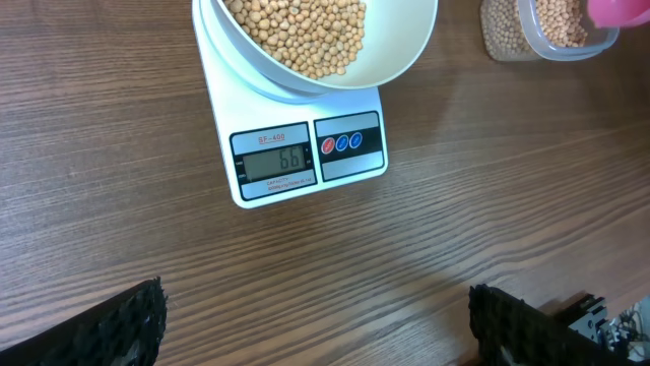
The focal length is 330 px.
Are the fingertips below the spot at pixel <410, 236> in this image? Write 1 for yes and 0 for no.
1.
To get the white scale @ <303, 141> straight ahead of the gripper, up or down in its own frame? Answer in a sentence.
For pointing at the white scale @ <303, 141>, the required vertical shift in gripper coordinates is down.
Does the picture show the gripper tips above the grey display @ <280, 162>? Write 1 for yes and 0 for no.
0.
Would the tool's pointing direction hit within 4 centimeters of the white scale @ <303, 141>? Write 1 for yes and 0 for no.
1
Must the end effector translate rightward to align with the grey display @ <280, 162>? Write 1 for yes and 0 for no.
0
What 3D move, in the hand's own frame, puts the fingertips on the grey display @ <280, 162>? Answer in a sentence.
Move 3.8 centimeters to the left, 3.3 centimeters down and 18.6 centimeters forward.
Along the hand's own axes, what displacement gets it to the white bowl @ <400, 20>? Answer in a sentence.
The TCP reaches the white bowl @ <400, 20> after a tool-frame translation of 5.9 centimeters to the right, 7.4 centimeters up and 22.0 centimeters forward.
